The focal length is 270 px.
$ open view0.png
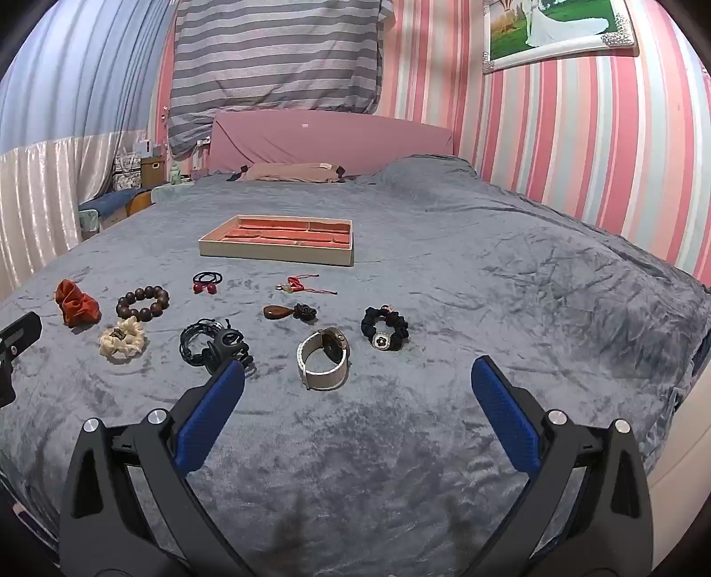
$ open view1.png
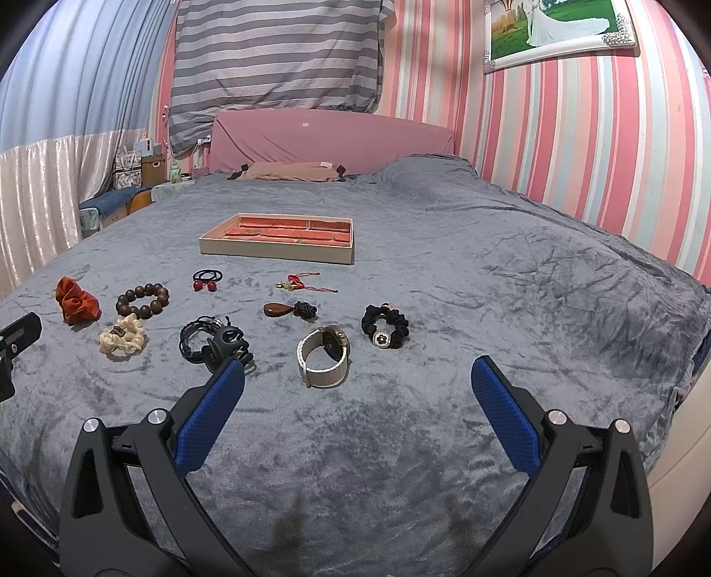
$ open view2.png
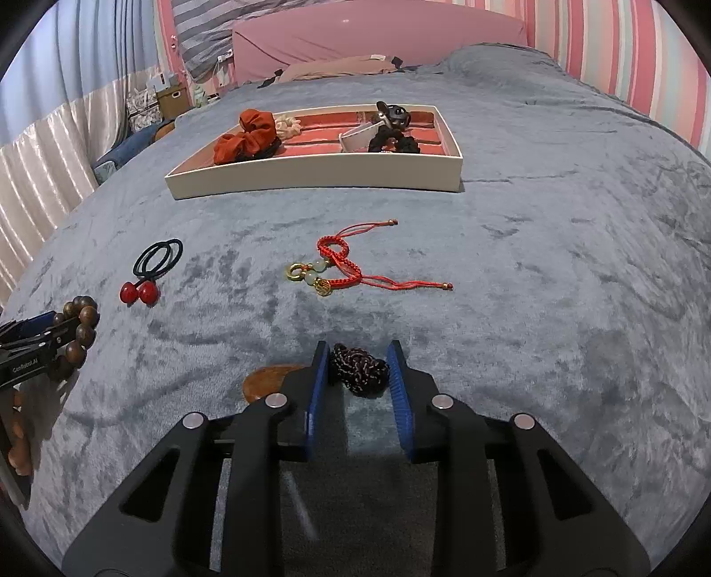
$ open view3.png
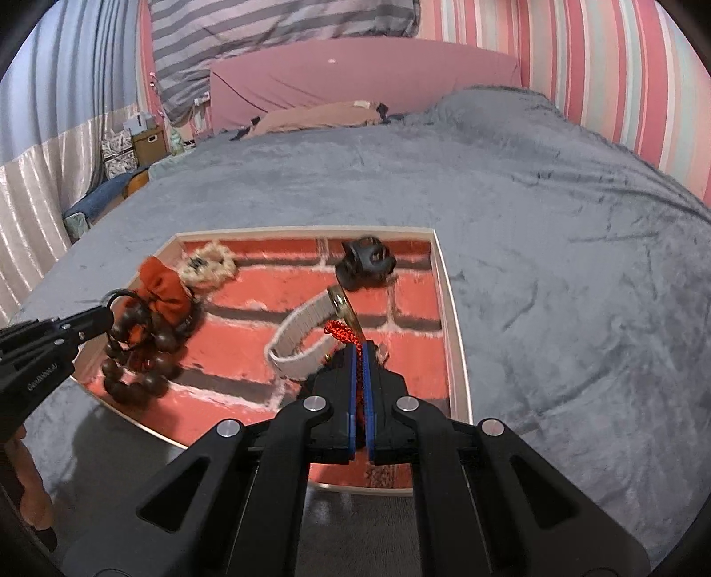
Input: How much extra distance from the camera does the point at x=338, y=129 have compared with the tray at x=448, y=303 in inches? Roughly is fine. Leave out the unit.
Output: 33
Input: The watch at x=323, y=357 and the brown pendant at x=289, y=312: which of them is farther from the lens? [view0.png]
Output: brown pendant
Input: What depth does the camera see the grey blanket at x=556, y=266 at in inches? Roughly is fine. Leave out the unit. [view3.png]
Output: 10
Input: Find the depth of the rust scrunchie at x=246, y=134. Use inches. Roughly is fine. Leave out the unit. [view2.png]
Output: 12
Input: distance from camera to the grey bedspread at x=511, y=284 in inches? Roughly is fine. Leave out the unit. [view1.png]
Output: 19
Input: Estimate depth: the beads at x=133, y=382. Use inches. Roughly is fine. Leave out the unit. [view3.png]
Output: 6
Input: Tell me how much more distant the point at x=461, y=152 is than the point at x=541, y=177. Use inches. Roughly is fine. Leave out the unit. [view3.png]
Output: 9
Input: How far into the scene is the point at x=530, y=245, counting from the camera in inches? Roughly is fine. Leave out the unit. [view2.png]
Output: 7
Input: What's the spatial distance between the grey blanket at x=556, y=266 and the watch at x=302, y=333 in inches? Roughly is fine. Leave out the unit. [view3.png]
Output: 11
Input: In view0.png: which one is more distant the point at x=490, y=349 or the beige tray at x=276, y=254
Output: beige tray at x=276, y=254
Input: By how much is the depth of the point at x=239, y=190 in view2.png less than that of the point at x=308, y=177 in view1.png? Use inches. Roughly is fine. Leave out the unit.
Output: 58
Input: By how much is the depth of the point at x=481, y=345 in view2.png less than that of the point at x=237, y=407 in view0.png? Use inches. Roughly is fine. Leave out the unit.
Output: 4
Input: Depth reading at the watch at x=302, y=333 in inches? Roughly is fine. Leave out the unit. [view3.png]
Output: 8
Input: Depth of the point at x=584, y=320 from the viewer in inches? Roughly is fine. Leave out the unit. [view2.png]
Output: 5
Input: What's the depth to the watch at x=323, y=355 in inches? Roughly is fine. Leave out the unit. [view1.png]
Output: 12
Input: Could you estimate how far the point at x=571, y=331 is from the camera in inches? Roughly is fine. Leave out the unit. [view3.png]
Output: 8
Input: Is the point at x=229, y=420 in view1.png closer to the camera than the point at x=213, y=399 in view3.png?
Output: no
